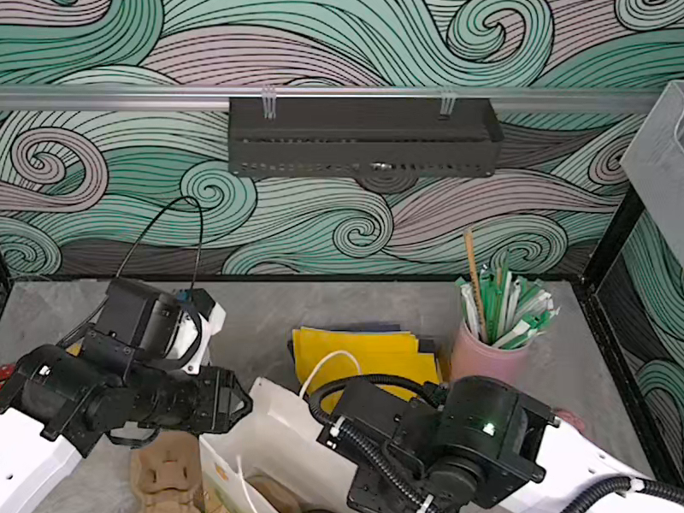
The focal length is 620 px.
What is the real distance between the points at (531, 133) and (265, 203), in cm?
46.5
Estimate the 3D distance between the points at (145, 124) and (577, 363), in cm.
85.7
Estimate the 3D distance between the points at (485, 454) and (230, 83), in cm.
75.3
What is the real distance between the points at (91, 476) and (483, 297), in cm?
66.6
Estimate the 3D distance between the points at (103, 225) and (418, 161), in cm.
59.0
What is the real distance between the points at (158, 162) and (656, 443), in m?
0.982
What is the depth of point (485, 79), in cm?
96.6
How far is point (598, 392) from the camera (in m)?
1.058
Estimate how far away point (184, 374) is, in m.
0.616
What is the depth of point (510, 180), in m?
1.101
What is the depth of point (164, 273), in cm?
124.5
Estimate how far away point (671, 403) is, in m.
1.046
